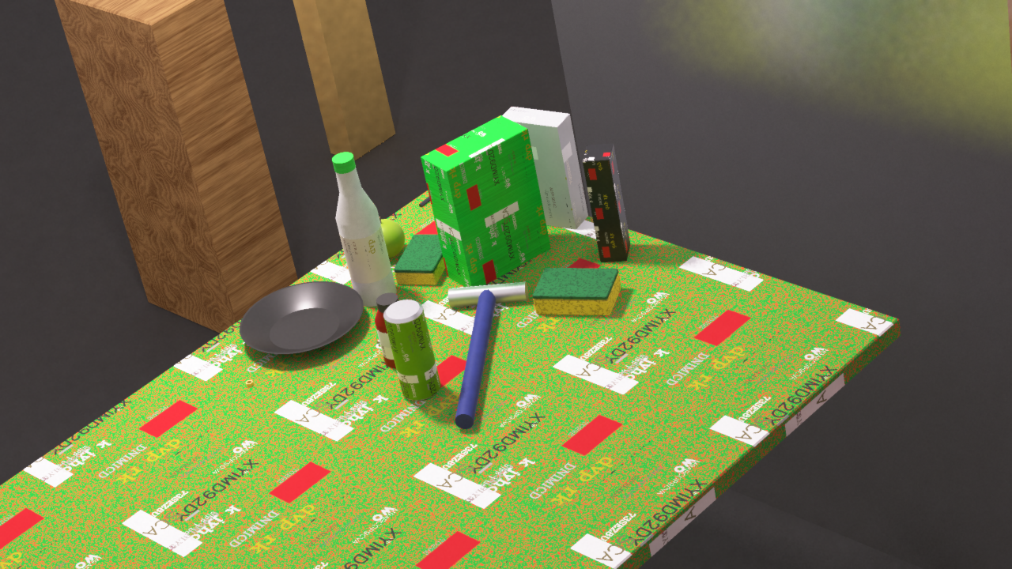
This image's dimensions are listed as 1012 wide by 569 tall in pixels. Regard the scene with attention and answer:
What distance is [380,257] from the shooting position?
3.24 m

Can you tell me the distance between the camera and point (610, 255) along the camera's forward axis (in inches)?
128.06

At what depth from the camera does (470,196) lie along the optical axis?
10.461ft

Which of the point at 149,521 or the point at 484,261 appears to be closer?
the point at 149,521

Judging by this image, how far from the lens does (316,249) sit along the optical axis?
488.3 centimetres

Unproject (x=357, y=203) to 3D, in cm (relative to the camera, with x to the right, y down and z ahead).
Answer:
(-20.7, -11.3, 319.0)

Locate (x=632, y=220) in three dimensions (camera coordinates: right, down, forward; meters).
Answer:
(0.208, -0.106, 3.773)

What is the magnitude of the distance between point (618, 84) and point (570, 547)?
1.08 meters

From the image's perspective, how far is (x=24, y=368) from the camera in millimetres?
4688

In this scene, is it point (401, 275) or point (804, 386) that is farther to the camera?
point (401, 275)

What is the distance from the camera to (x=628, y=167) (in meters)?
3.71

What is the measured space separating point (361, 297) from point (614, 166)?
1.341ft

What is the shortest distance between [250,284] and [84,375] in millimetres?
389

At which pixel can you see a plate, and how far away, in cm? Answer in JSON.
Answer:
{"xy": [301, 318], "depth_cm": 327.0}

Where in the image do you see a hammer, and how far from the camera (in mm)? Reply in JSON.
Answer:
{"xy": [480, 337], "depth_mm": 3112}

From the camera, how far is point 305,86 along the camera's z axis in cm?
552.6

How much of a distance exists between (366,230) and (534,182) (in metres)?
0.25

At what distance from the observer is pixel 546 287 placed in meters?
3.17

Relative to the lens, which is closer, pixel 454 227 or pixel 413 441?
pixel 413 441
